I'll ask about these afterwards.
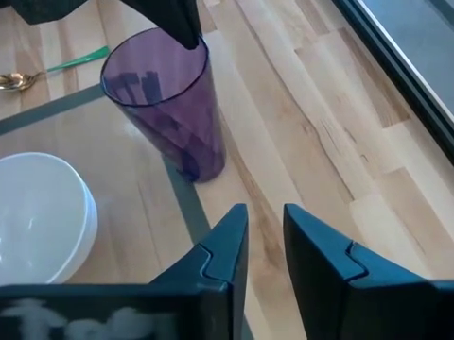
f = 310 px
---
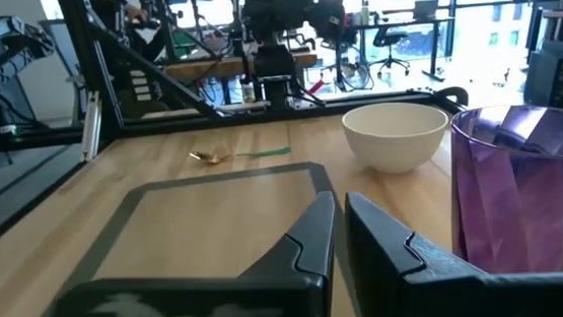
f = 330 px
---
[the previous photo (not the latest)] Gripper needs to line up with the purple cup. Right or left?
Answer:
left
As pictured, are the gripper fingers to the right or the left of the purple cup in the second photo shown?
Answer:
left
